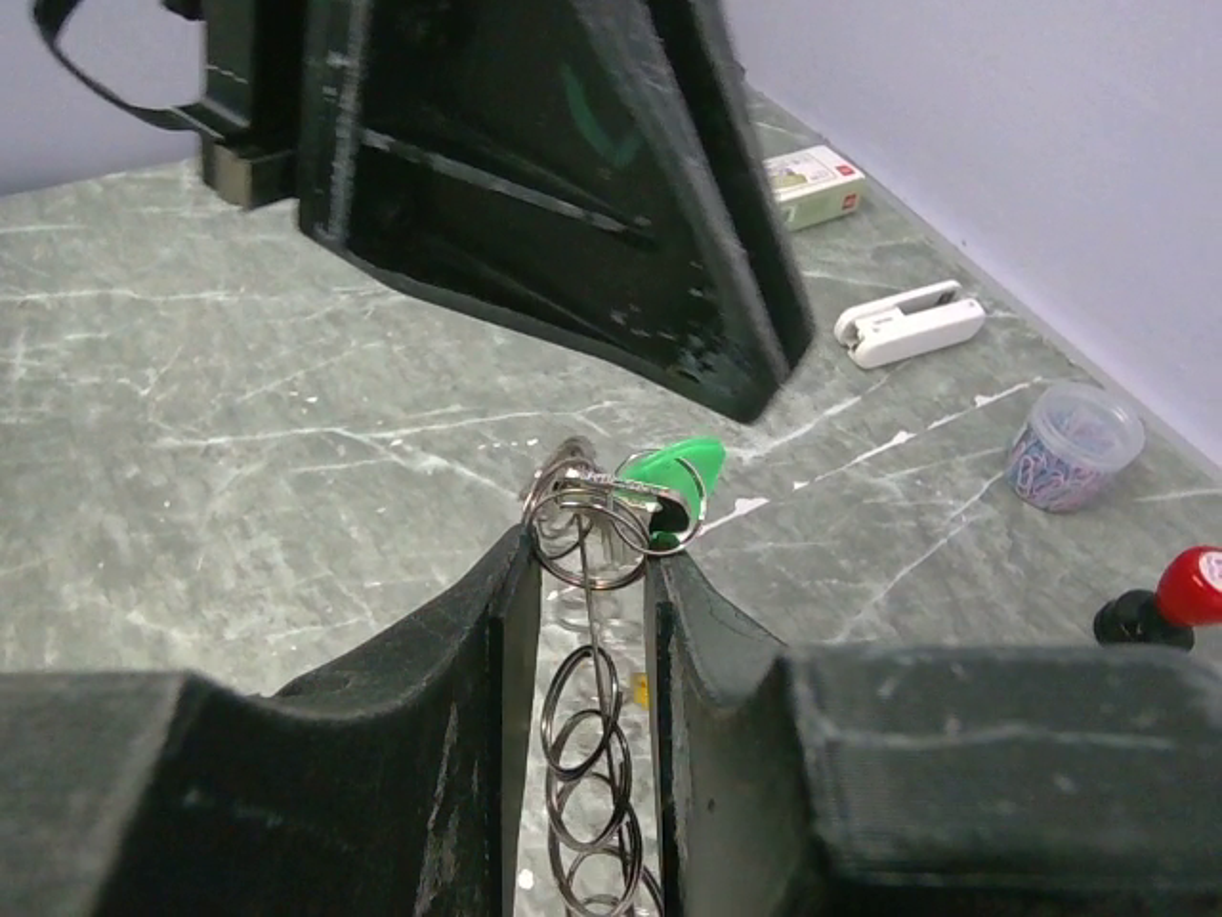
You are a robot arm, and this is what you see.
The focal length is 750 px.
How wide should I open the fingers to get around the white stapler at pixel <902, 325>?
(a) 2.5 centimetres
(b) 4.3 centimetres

(b) 4.3 centimetres

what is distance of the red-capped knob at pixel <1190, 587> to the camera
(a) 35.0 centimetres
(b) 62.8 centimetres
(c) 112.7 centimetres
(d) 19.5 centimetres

(a) 35.0 centimetres

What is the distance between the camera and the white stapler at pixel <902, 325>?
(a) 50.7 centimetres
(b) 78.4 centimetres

(a) 50.7 centimetres

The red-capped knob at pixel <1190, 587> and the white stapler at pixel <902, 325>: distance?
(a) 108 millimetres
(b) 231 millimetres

(b) 231 millimetres

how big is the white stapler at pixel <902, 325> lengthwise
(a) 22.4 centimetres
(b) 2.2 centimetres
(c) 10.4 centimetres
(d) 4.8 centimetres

(c) 10.4 centimetres

